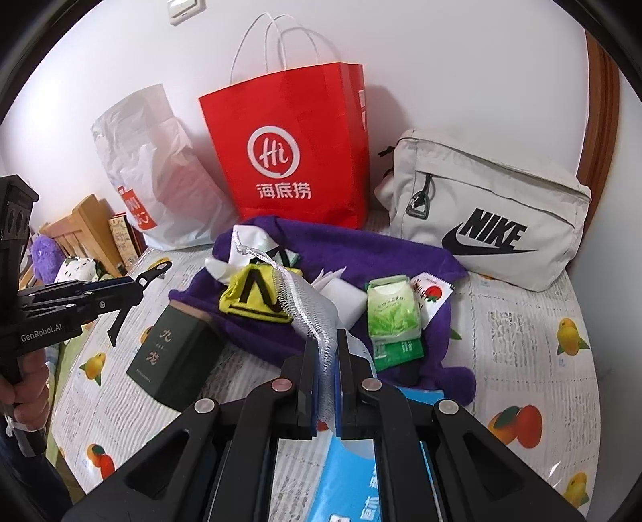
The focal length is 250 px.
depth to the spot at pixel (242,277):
12.1 in
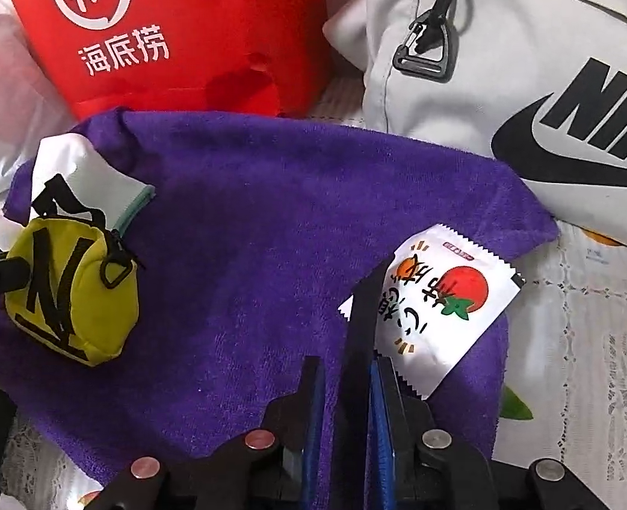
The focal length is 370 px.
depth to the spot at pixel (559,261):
6.7 in
